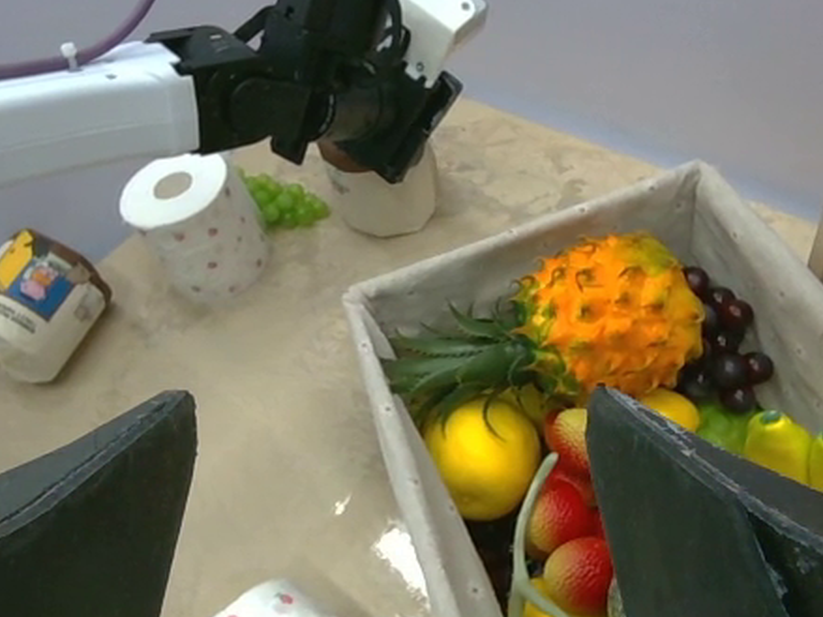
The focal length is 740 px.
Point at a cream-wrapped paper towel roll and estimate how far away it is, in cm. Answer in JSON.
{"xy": [186, 201], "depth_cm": 67.6}
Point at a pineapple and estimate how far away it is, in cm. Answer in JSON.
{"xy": [608, 312], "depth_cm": 40.2}
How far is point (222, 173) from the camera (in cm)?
68.8
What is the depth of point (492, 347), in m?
0.440
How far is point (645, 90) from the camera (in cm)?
69.1
